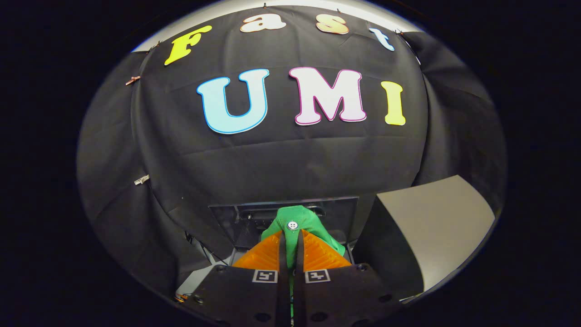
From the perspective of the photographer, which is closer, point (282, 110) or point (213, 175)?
point (282, 110)

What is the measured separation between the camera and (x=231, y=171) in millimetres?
632

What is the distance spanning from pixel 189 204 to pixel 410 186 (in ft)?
4.780

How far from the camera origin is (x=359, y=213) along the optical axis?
2.911ft

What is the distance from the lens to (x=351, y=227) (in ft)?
1.148

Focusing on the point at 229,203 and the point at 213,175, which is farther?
the point at 229,203

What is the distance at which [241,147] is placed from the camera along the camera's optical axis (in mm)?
593

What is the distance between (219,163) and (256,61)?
541mm

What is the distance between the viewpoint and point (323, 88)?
54.2cm

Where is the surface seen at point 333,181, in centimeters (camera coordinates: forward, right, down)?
(74.7, 20.3, 7.0)

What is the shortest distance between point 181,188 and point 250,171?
0.416m

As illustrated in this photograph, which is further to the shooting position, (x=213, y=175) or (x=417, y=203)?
(x=213, y=175)

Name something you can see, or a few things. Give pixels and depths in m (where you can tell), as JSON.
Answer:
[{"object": "grey slanted panel", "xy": [435, 227]}, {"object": "pale button", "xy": [292, 224], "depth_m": 0.138}]

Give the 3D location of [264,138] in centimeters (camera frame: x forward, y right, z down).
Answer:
(59.6, -12.5, -15.1)

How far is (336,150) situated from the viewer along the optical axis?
675mm

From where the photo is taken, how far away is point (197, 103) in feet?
1.540

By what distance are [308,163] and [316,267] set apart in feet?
2.022

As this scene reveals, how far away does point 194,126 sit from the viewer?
0.509 metres
